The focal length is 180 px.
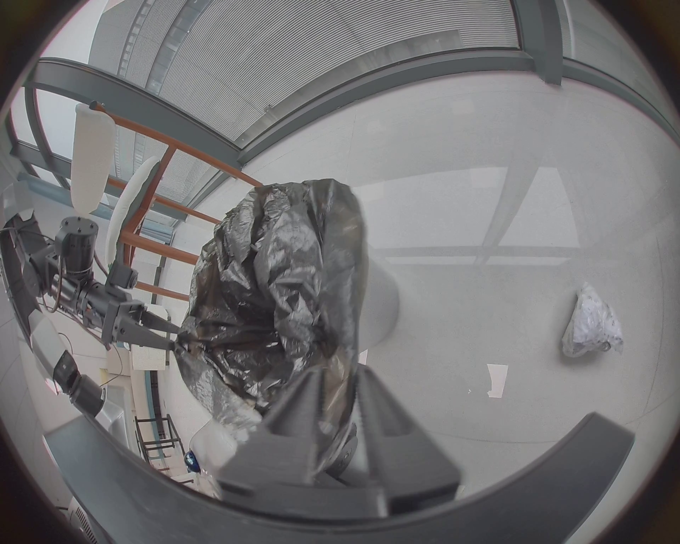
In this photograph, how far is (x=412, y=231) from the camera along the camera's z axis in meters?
0.333

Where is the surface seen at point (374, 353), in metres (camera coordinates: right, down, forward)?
(0.069, 0.149, 0.328)

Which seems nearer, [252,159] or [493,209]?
[493,209]

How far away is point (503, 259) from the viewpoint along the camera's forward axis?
0.239 meters

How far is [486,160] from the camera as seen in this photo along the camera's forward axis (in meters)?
0.261

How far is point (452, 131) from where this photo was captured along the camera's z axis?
30.6 cm

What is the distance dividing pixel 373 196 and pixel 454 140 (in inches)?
8.94

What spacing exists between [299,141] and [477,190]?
671 millimetres

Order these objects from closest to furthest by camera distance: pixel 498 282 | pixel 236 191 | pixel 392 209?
pixel 498 282, pixel 392 209, pixel 236 191

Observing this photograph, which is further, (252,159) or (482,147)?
(252,159)

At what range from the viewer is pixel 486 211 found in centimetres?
26.2

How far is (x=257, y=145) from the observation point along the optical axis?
78.7 centimetres

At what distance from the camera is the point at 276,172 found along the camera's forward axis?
662 mm

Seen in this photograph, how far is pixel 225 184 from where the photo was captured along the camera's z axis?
3.415 ft

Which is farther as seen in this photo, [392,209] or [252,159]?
[252,159]

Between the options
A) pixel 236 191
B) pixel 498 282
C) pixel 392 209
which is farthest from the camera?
pixel 236 191

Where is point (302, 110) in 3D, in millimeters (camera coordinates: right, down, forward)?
(-153, -693, 613)

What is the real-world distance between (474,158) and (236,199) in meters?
0.987

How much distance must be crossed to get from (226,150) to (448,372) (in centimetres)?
133.0

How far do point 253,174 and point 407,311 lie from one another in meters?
0.921

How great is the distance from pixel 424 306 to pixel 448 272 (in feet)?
0.232

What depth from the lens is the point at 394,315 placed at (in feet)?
1.064

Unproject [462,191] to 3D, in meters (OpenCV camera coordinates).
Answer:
(0.233, -0.155, 0.289)
